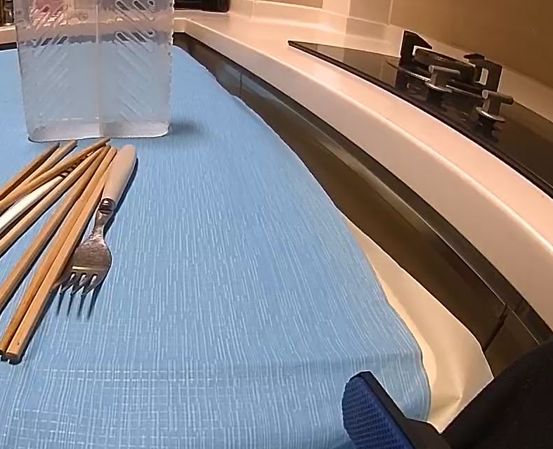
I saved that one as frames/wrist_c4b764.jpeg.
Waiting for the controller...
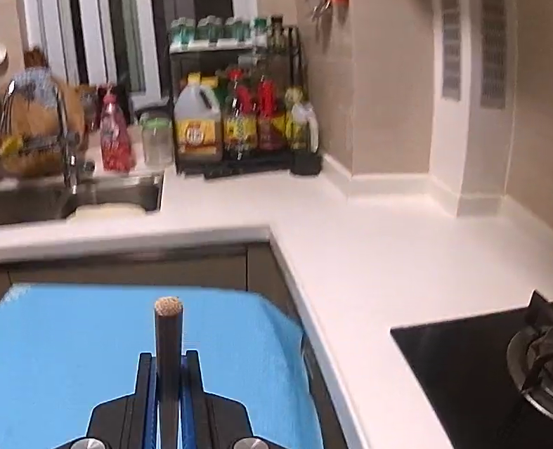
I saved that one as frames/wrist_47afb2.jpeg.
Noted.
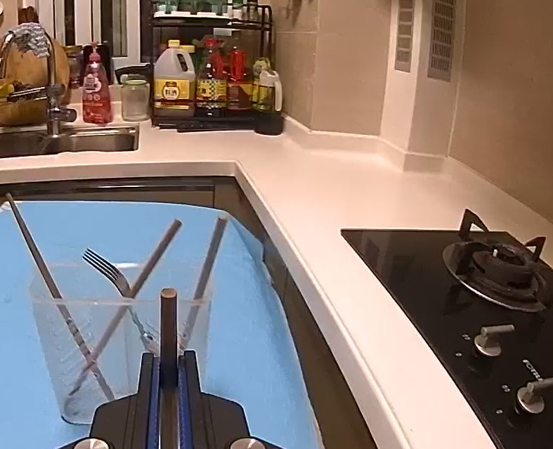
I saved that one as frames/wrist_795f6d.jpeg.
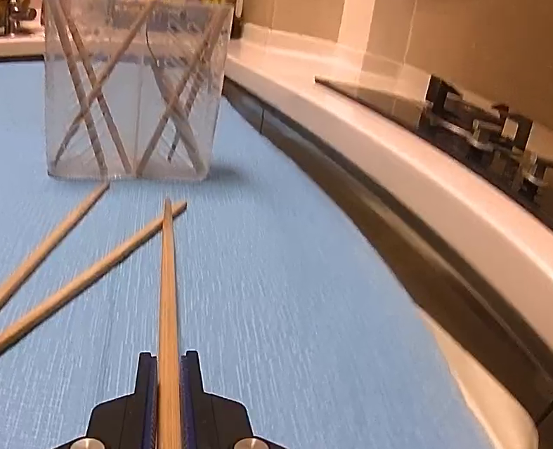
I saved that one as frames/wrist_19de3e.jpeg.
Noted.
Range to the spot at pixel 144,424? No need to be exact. 3 inches
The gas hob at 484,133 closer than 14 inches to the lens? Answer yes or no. no
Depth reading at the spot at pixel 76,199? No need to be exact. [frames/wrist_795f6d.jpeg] 37 inches
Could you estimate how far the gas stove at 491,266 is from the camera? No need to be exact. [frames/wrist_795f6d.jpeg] 24 inches
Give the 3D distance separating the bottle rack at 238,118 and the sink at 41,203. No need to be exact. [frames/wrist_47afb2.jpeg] 25 inches
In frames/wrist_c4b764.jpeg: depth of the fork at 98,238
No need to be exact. 10 inches
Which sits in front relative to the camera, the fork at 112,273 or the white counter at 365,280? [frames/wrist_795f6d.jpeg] the fork
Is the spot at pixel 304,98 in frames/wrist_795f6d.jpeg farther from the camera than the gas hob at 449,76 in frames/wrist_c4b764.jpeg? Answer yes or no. yes
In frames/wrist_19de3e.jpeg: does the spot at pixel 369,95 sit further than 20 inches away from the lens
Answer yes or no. yes
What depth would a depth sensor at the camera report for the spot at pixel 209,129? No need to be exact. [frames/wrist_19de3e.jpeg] 14 inches
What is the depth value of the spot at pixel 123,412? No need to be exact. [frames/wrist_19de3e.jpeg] 3 inches
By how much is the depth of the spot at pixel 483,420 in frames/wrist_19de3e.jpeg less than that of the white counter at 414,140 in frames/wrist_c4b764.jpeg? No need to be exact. 6 inches
